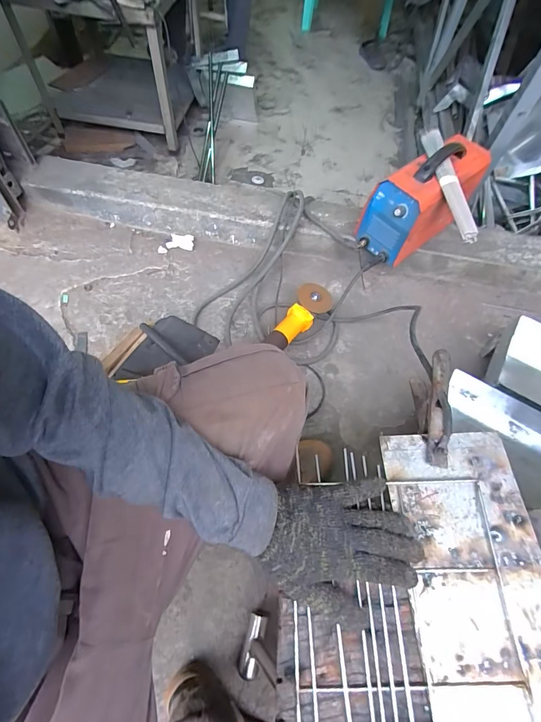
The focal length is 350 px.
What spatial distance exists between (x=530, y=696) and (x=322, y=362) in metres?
0.699

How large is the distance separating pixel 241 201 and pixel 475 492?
0.967 metres

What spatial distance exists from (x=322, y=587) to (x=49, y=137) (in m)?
2.253

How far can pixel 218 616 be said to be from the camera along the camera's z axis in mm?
686

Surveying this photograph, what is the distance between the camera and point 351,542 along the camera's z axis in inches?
14.00

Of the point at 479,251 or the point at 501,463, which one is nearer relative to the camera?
the point at 501,463

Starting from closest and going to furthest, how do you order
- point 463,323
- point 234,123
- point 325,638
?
point 325,638 → point 463,323 → point 234,123

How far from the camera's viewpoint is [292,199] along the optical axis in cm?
107.0

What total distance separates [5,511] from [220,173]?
6.023ft

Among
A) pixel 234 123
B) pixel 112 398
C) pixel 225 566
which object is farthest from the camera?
pixel 234 123

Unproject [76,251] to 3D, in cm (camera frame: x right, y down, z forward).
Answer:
(-60.2, -33.9, 107.9)

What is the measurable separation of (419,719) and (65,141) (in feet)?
7.654

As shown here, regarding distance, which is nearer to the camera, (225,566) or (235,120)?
(225,566)

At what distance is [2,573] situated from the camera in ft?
0.899

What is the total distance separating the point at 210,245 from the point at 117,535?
0.949 m

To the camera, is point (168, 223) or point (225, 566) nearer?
point (225, 566)

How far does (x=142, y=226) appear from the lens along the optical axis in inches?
43.81

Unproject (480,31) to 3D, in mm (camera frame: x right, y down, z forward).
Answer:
(1044, -1636, 1731)

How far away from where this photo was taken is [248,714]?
625 millimetres

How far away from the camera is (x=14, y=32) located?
4.599 feet

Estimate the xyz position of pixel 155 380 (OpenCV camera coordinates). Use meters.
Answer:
(-0.136, 0.023, 0.410)

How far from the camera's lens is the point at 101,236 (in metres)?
1.115

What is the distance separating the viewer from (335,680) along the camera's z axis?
1.121 feet
